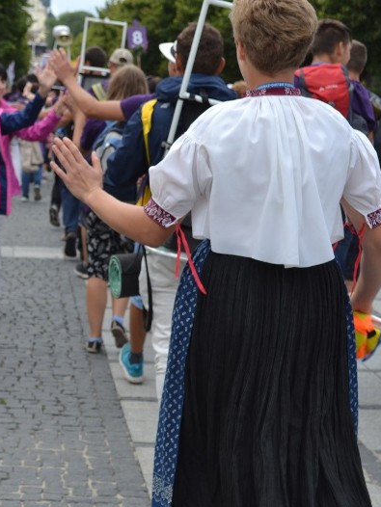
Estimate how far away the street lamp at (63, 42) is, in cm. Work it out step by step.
Edge pixels: (54, 26), (68, 56)
True size: about 21.1 cm
Size in the image = sqrt((68 - 54)^2 + (56 - 26)^2) = 33 px
Focal length: about 1280 px
Distance = focal length * true size / size in the image = 1280 * 21.1 / 33 = 818.4 cm
